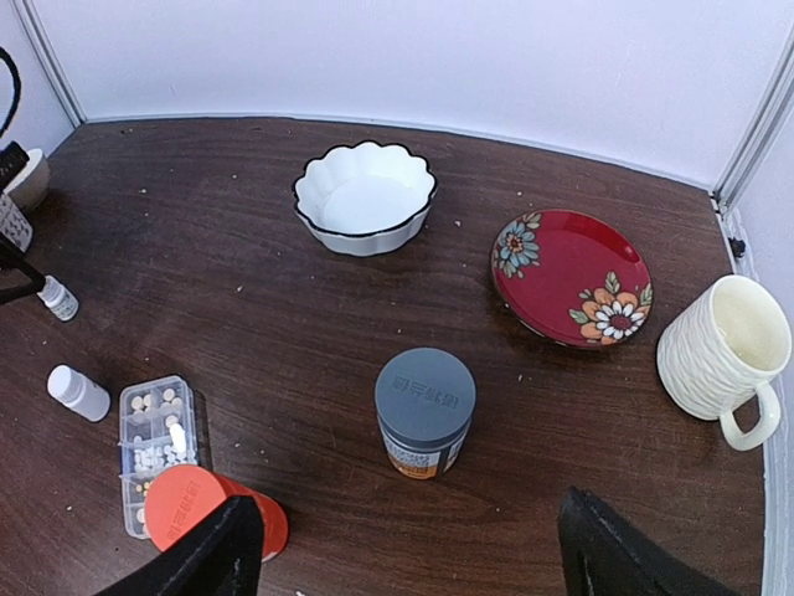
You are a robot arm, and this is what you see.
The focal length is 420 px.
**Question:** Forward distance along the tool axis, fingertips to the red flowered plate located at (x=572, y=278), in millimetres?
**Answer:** 284 millimetres.

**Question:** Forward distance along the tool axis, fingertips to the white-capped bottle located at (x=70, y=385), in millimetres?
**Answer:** 149 millimetres.

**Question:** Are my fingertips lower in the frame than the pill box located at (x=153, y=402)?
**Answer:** Yes.

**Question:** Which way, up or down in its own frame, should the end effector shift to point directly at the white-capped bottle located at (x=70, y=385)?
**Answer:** Down.

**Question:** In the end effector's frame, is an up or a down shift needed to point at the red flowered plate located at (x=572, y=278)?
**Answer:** Down.

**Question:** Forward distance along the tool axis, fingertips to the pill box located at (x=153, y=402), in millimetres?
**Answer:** 180 millimetres.

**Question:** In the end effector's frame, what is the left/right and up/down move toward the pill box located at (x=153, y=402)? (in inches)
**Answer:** 8.4 inches to the left / 4.7 inches down.

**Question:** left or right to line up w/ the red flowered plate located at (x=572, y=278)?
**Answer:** Right.

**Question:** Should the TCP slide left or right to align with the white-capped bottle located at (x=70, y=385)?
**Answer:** Left.

